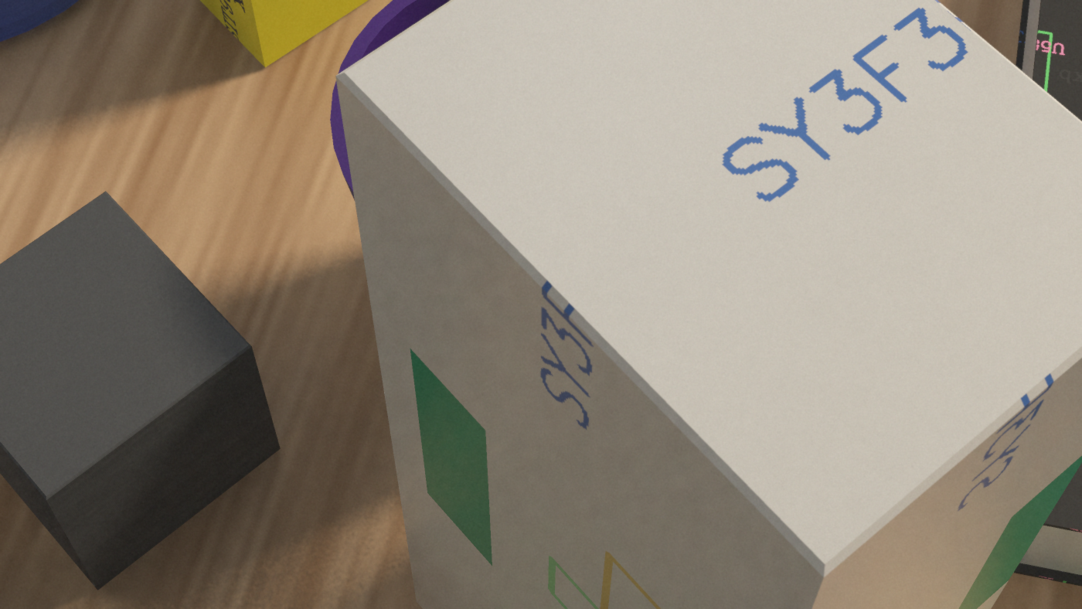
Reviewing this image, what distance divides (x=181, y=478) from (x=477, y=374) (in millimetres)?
141

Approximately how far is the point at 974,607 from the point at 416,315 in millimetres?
109

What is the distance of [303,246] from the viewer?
16.53 inches

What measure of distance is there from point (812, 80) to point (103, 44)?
266 millimetres

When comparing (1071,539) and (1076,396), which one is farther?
(1071,539)

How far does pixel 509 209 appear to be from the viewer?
0.696ft

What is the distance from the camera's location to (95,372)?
0.35m

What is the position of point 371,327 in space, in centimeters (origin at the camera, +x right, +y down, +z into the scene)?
(-3.7, 0.5, 41.0)

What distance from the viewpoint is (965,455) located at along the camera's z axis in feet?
0.65

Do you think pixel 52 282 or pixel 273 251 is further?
pixel 273 251

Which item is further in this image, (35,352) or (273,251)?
(273,251)

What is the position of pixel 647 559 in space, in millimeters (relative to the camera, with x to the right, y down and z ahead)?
(13, 32, 236)

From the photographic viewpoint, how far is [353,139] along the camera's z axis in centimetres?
23.1

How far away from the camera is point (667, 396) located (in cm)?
20.1

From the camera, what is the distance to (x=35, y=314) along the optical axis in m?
0.36

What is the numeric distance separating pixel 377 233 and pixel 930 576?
0.09m

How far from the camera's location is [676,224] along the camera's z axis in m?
0.21
